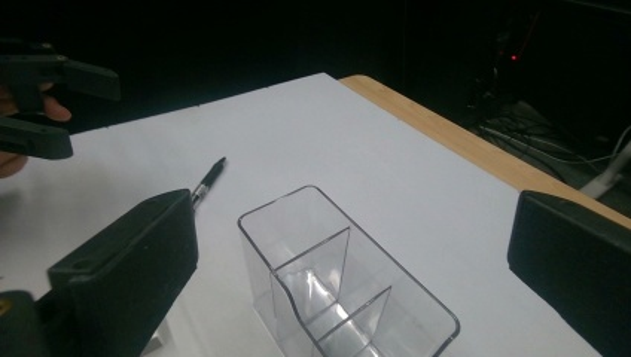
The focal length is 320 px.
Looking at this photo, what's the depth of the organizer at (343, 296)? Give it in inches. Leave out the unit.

10.1

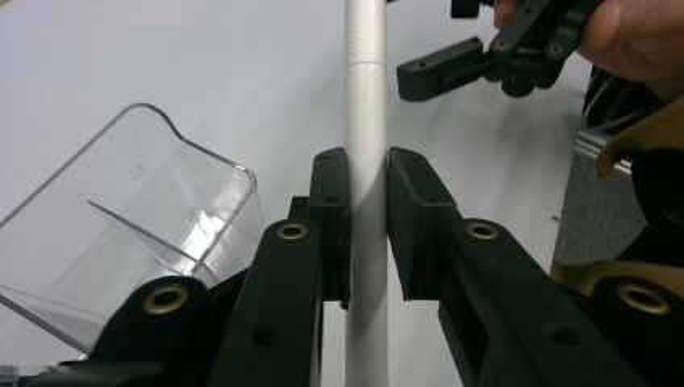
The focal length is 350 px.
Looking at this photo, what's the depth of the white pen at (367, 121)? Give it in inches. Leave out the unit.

3.7

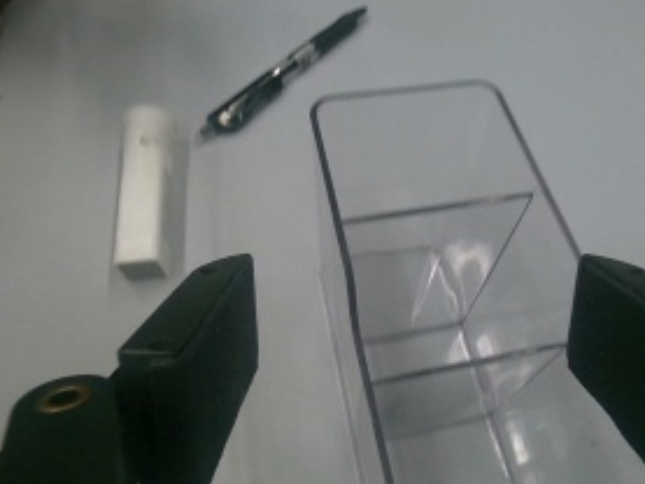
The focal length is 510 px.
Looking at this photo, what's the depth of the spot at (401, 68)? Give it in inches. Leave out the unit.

12.7

